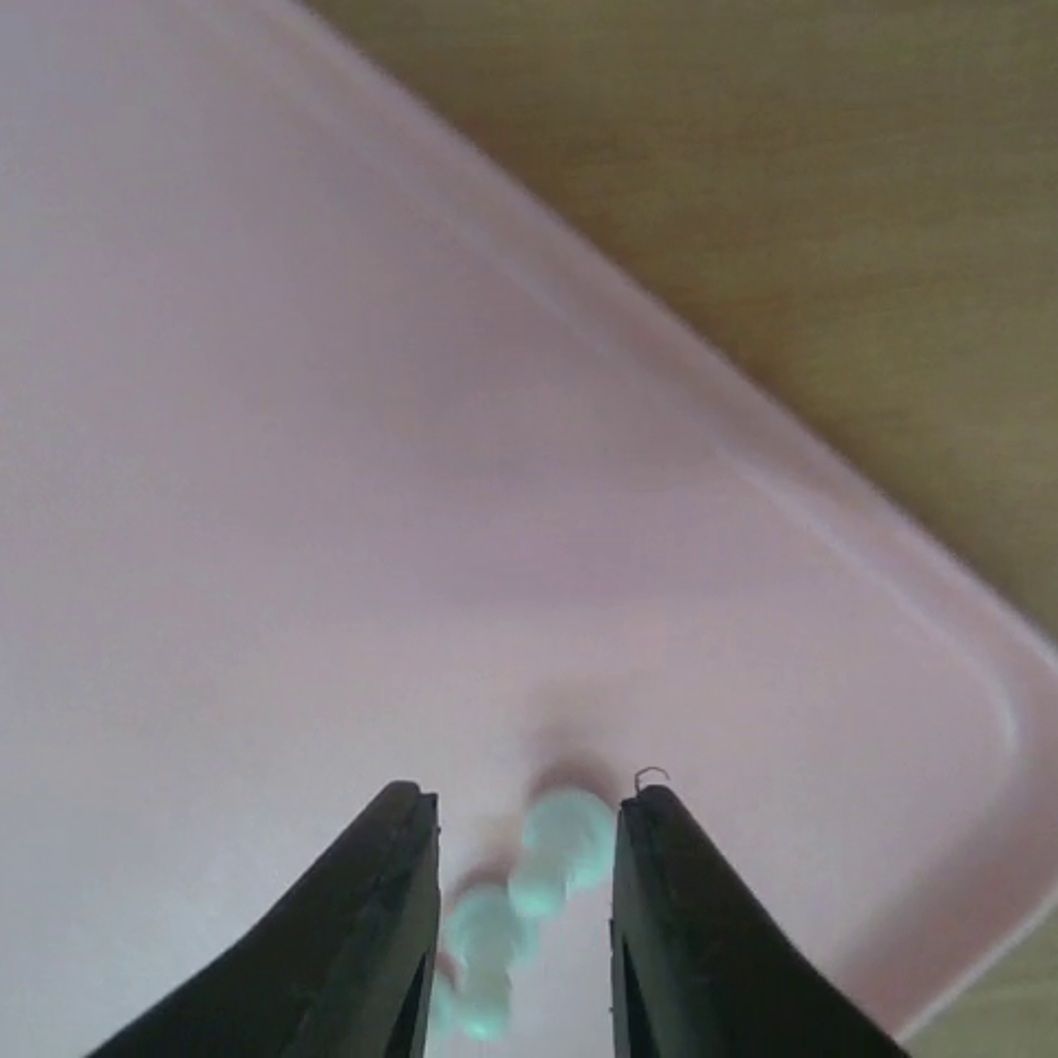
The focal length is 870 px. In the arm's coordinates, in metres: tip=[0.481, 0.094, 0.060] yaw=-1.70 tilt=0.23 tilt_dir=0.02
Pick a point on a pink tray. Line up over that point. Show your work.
Pink tray: at (267, 479)
Going straight down, the gripper lands at: (546, 680)
Error right in the picture ≈ -0.043 m
Error up in the picture ≈ 0.032 m
Picture right, in the arm's axes = (cos(yaw), sin(yaw)) = (cos(-1.70), sin(-1.70)) = (-0.129, -0.992)
Picture up, in the arm's axes = (-sin(yaw), cos(yaw)) = (0.992, -0.129)
Move = error right · picture right + error up · picture up = -0.043 · (-0.129, -0.992) + 0.032 · (0.992, -0.129) = (0.037, 0.039) m
Goal = tip + move = (0.481, 0.094) + (0.037, 0.039) = (0.518, 0.133) m
Distance to move = √(0.037² + 0.039²) = 0.054 m
Lined up before the move (within 0.02 m)? 0.054 ≥ 0.02, so no
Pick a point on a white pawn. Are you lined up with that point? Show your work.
White pawn: at (571, 827)
Going straight down, the gripper lands at: (546, 680)
Error right in the picture ≈ 0.004 m
Error up in the picture ≈ -0.027 m
Picture right, in the arm's axes = (cos(yaw), sin(yaw)) = (cos(-1.70), sin(-1.70)) = (-0.129, -0.992)
Picture up, in the arm's axes = (-sin(yaw), cos(yaw)) = (0.992, -0.129)
Move = error right · picture right + error up · picture up = 0.004 · (-0.129, -0.992) + (-0.027) · (0.992, -0.129) = (-0.027, 0.000) m
Goal = tip + move = (0.481, 0.094) + (-0.027, 0.000) = (0.454, 0.094) m
Distance to move = √((-0.027)² + 0.000²) = 0.027 m
Lined up (within 0.02 m)? 0.027 ≥ 0.02, so no
